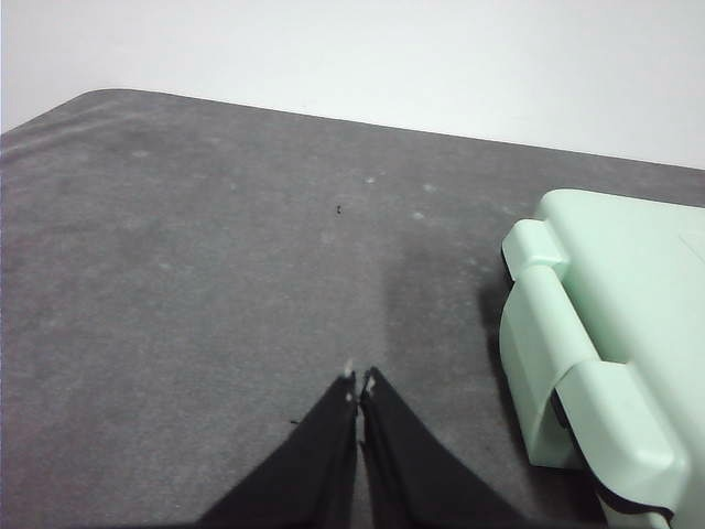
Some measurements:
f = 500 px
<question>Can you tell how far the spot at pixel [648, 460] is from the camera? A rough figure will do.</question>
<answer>0.17 meters</answer>
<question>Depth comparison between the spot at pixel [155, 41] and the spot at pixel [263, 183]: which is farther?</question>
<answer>The spot at pixel [155, 41]</answer>
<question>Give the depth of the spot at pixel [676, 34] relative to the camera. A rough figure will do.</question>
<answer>0.62 meters</answer>
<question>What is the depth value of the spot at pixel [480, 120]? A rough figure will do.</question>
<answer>0.69 meters</answer>
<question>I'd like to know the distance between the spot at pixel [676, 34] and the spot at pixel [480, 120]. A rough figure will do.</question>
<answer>0.25 meters</answer>
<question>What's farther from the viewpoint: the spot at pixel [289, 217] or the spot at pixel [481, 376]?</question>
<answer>The spot at pixel [289, 217]</answer>
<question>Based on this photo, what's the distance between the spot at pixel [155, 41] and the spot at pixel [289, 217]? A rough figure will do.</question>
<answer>0.38 meters</answer>
